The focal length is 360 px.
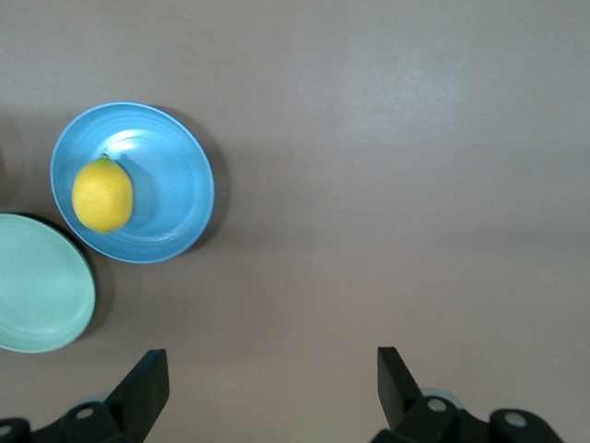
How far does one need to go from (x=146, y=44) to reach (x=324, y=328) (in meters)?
0.423

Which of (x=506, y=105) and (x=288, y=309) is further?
(x=288, y=309)

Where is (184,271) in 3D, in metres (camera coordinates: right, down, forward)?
(-0.152, 0.066, 0.482)

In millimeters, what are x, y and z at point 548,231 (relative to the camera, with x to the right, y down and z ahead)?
(328, 11, 461)

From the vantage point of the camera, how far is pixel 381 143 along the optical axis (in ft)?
1.425

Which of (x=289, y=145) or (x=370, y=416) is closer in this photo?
(x=289, y=145)

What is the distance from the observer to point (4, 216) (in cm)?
44.5

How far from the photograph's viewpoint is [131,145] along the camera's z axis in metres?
0.432

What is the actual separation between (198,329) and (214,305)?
0.145ft

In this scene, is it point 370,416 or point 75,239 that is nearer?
point 75,239

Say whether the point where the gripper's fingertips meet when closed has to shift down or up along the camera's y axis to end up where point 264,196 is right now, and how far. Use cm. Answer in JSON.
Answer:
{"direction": "up", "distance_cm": 9.4}

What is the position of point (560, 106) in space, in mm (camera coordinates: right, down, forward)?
(314, -139, 421)

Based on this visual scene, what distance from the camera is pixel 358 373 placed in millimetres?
521

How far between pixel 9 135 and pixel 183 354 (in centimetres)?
36.4

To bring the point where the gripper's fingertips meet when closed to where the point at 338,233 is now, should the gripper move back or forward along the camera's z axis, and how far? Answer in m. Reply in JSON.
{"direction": "forward", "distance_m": 0.301}

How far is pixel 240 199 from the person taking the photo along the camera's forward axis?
1.494 ft

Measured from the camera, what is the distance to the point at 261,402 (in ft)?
1.760

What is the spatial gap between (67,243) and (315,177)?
0.330 m

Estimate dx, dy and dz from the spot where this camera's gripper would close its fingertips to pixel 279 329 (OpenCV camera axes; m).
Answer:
(-0.014, 0.091, 0.339)

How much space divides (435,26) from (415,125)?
109 mm

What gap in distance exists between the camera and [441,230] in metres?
0.462

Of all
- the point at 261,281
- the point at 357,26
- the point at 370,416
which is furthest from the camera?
the point at 370,416

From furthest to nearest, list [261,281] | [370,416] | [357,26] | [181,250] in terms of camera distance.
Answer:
1. [370,416]
2. [261,281]
3. [181,250]
4. [357,26]

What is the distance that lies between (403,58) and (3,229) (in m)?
0.541

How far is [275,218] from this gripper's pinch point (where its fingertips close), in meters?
0.305

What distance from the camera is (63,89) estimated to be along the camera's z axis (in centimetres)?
42.2

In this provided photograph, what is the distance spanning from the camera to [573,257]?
0.470 metres
